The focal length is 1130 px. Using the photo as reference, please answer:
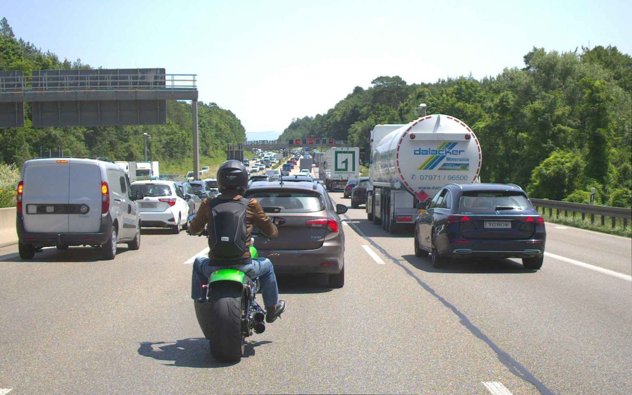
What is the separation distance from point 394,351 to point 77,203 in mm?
11664

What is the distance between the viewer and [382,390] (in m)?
8.13

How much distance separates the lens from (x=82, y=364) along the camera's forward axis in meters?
9.18

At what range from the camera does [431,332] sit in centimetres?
1136

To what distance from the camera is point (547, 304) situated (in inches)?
544

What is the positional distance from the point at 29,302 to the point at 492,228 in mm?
7812

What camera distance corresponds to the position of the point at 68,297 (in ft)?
46.7

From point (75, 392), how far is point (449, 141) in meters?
23.5

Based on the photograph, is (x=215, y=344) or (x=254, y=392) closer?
(x=254, y=392)

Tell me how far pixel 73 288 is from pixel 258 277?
21.6ft

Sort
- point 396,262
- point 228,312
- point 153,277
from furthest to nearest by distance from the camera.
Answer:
point 396,262
point 153,277
point 228,312

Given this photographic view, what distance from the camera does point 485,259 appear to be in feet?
63.3

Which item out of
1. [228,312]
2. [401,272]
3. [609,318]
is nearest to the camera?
[228,312]

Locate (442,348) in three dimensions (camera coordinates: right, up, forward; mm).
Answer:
(1162, -1384, 10164)

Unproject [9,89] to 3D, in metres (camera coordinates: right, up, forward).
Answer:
(-21.46, 7.26, 79.50)

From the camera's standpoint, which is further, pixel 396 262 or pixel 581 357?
pixel 396 262

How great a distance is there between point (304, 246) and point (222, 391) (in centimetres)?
677

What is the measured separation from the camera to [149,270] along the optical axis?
1845 centimetres

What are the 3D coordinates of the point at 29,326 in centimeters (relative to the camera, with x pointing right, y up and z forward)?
(-292, -135, 1158)

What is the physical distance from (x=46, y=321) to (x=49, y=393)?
158 inches

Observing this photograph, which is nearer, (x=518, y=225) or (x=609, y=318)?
(x=609, y=318)

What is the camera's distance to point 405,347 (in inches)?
405

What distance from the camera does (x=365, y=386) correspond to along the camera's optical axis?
27.3 feet
